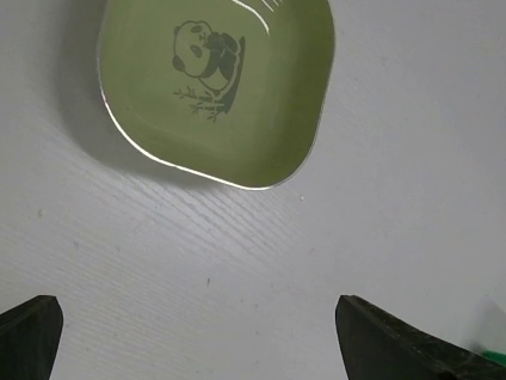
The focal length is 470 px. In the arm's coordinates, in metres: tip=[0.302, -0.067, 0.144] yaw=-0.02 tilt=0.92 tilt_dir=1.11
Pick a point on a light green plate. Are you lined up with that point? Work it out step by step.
Light green plate: pixel (217, 47)
Going straight down, the gripper lands at: (88, 265)
Gap right in the picture ≈ 0.081 m
Gap up in the picture ≈ 0.132 m
Picture right, in the arm's axes = (cos(yaw), sin(yaw)) = (cos(-0.02), sin(-0.02)) = (1.000, -0.020)
Picture up, in the arm's axes = (-sin(yaw), cos(yaw)) = (0.020, 1.000)
Move = gap right × picture right + gap up × picture up = 0.081 × (1.000, -0.020) + 0.132 × (0.020, 1.000) = (0.084, 0.130) m
Target = tip + move = (0.302, -0.067) + (0.084, 0.130) = (0.386, 0.063) m
Distance to move = √(0.084² + 0.130²) = 0.155 m
Lined up (within 0.02 m)? 0.155 ≥ 0.02, so no
